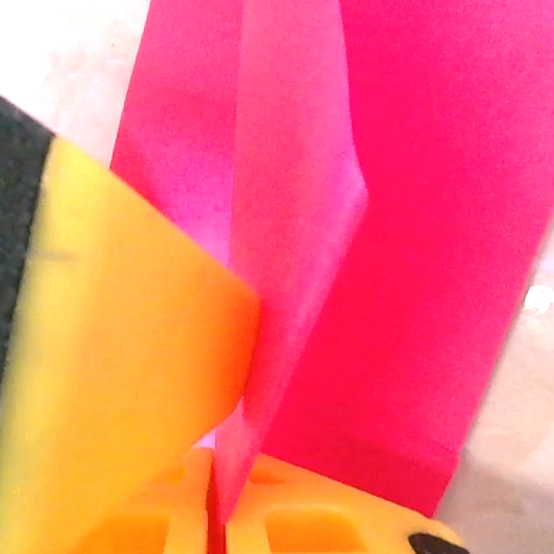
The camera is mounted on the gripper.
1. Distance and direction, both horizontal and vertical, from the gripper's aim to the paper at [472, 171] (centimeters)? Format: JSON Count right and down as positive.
{"right_cm": 3.8, "down_cm": -4.8}
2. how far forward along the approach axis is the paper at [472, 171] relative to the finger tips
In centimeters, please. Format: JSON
{"estimate_cm": 1.3}
